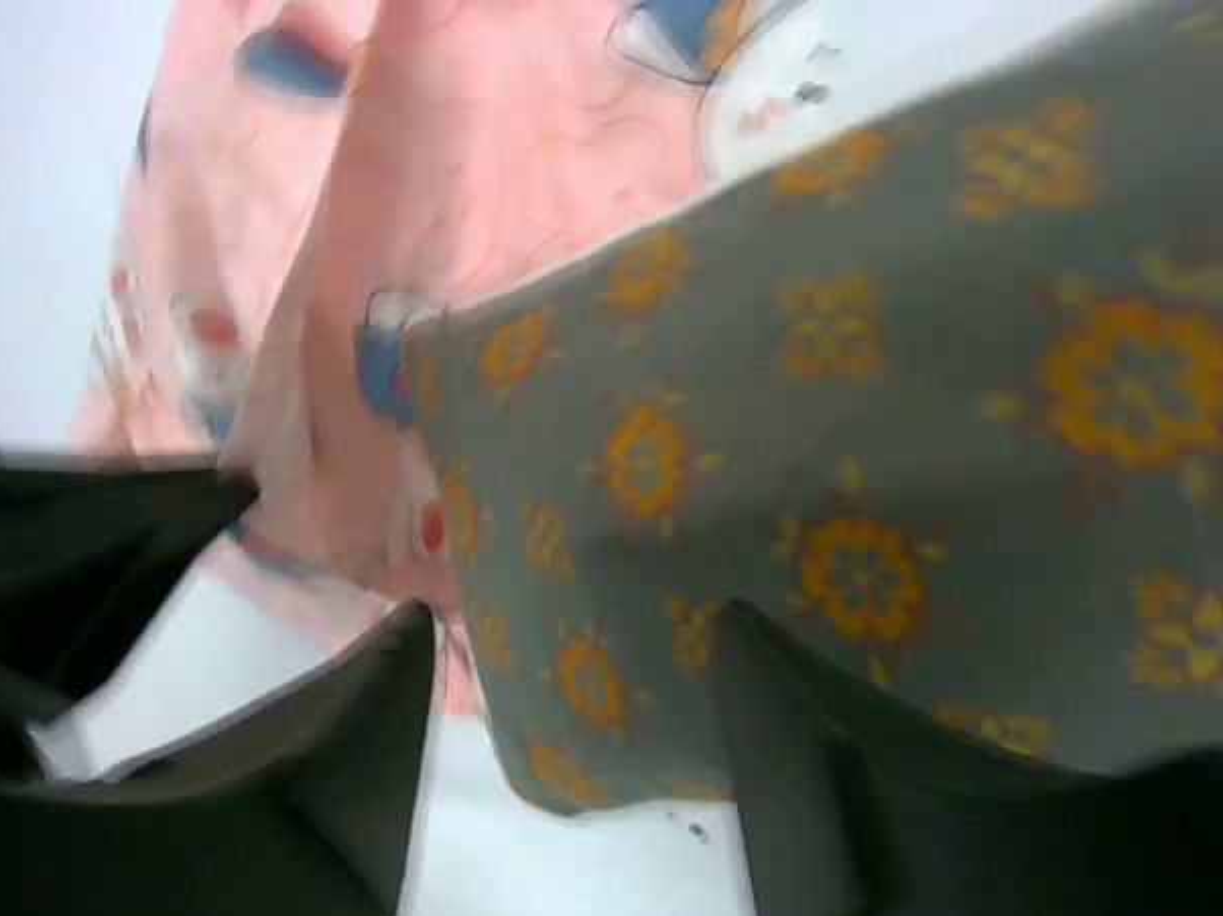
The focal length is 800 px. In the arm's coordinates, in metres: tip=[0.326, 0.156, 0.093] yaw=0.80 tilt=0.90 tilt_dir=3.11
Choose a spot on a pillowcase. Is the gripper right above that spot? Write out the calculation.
Pillowcase: pixel (433, 183)
Going straight down, the gripper lands at: (812, 507)
Offset right in the picture ≈ -0.141 m
Offset up in the picture ≈ 0.100 m
Picture right, in the arm's axes = (cos(yaw), sin(yaw)) = (cos(0.80), sin(0.80)) = (0.697, 0.717)
Picture up, in the arm's axes = (-sin(yaw), cos(yaw)) = (-0.717, 0.697)
Move = offset right * picture right + offset up * picture up = -0.141 * (0.697, 0.717) + 0.100 * (-0.717, 0.697) = (-0.170, -0.031) m
New position = tip + move = (0.326, 0.156) + (-0.170, -0.031) = (0.156, 0.125) m
Length of the move = sqrt((-0.170)^2 + (-0.031)^2) = 0.173 m
Lined up (within 0.02 m)? 0.173 >= 0.02, so no
